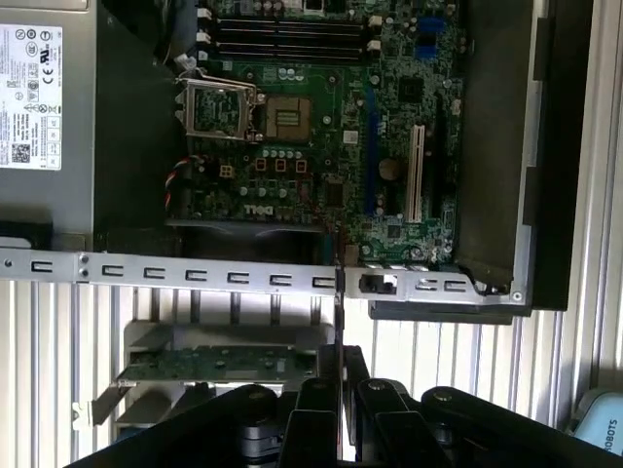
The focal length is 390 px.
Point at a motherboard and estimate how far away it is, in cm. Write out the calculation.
Location: (318, 116)
Edge pixels: (179, 117), (460, 136)
Size in the image = √((460 - 179)² + (136 - 117)²) = 282 px
Actual size ≈ 25.0 cm
Depth = focal length × actual size / size in the image = 390 × 25.0 / 282 = 34.6 cm
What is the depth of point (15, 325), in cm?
37.3
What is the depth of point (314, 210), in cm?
35.6
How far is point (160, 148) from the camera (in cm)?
30.0
